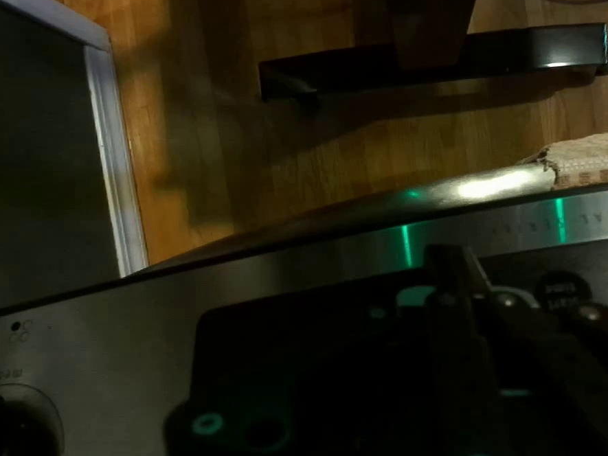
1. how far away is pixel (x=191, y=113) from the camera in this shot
1.117 m
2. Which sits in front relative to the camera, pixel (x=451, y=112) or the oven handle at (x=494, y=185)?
The oven handle at (x=494, y=185)
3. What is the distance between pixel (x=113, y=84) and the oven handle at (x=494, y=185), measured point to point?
1.023 m
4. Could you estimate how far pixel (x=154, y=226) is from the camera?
1.152 m
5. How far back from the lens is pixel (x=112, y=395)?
0.187 m
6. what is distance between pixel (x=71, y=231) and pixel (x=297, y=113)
0.485 m
